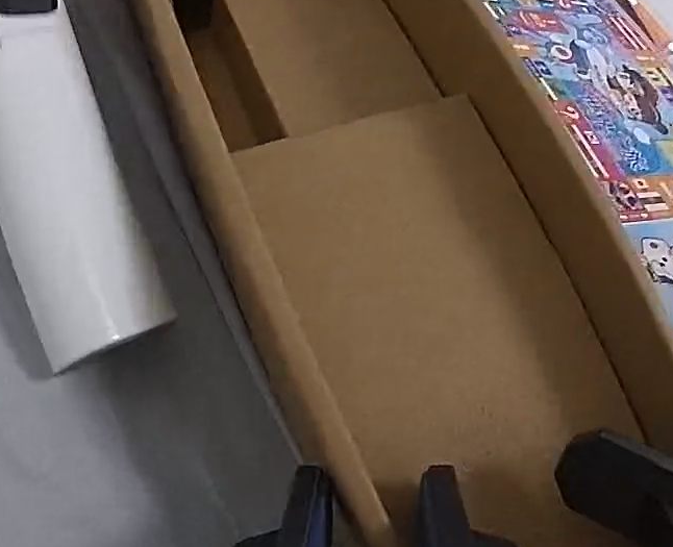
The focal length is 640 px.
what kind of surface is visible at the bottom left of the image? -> It's a plain grey surface that looks like cloth.
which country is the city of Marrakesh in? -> Marrakesh is in Morocco.
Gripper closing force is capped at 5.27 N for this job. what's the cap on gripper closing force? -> The gripper closing force is capped at 5.27 N.
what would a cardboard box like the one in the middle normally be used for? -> It's normally used for packing, storing or shipping things.
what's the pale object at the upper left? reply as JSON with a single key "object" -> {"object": "white cylinder with a black end"}
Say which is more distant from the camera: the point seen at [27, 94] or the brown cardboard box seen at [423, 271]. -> The brown cardboard box.
